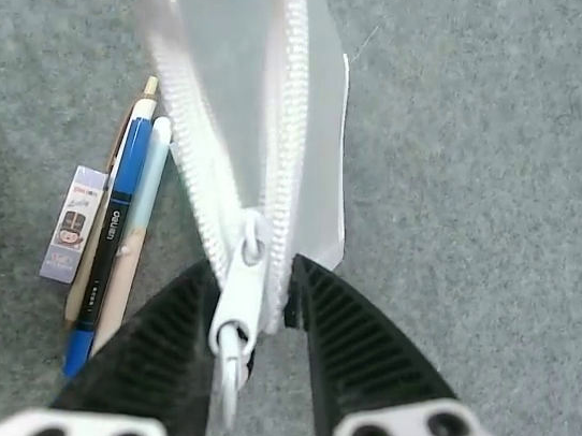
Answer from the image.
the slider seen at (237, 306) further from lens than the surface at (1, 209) No
